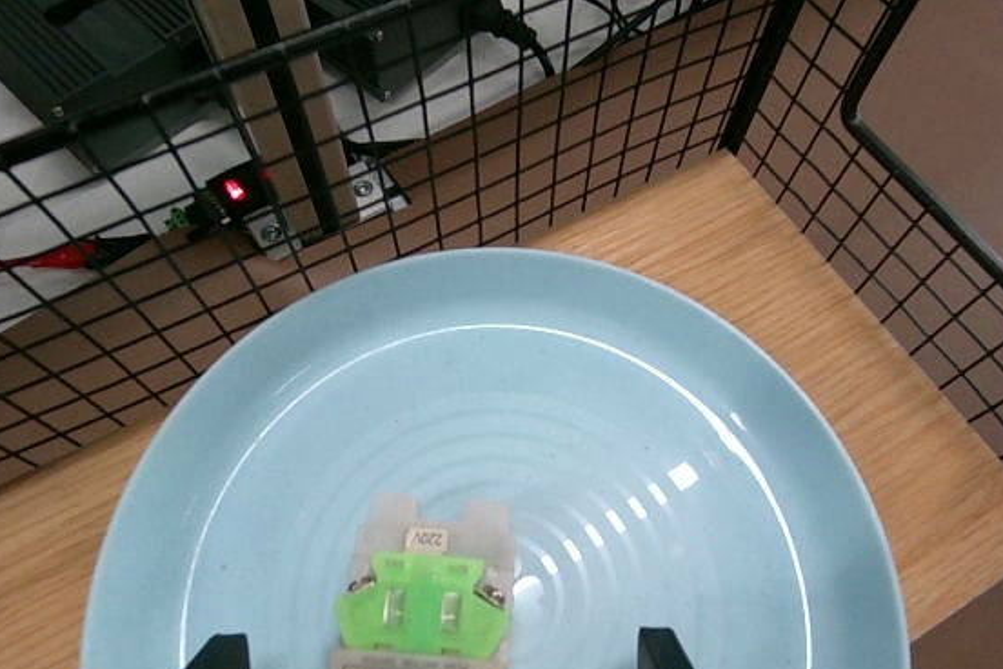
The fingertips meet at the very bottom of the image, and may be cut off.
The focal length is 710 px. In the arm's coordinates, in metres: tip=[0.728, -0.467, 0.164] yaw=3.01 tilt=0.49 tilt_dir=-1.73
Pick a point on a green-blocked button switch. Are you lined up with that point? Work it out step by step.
Green-blocked button switch: pixel (417, 642)
Spot straight below the gripper: (446, 650)
Offset right in the picture: about -0.006 m
Offset up in the picture: about 0.000 m
Picture right, in the arm's axes = (cos(yaw), sin(yaw)) = (cos(3.01), sin(3.01)) = (-0.991, 0.131)
Picture up, in the arm's axes = (-sin(yaw), cos(yaw)) = (-0.131, -0.991)
Move = offset right * picture right + offset up * picture up = -0.006 * (-0.991, 0.131) + 0.000 * (-0.131, -0.991) = (0.006, -0.001) m
New position = tip + move = (0.728, -0.467) + (0.006, -0.001) = (0.734, -0.468) m
Length of the move = sqrt(0.006^2 + (-0.001)^2) = 0.006 m
Lined up (within 0.02 m)? 0.006 < 0.02, so yes
